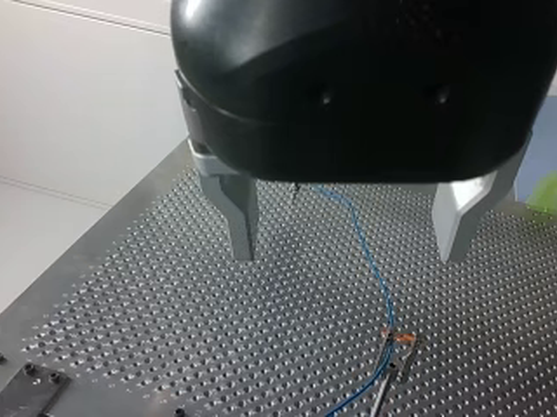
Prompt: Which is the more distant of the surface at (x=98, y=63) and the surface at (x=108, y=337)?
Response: surface at (x=98, y=63)

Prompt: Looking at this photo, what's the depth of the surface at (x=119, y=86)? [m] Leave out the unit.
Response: 1.7

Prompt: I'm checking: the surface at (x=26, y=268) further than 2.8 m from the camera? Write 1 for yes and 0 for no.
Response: 0

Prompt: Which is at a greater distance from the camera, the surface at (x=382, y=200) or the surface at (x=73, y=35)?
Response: surface at (x=73, y=35)

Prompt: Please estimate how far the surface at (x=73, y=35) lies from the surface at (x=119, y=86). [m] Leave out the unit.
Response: 0.2

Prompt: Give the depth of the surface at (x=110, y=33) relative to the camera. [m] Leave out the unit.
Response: 1.6

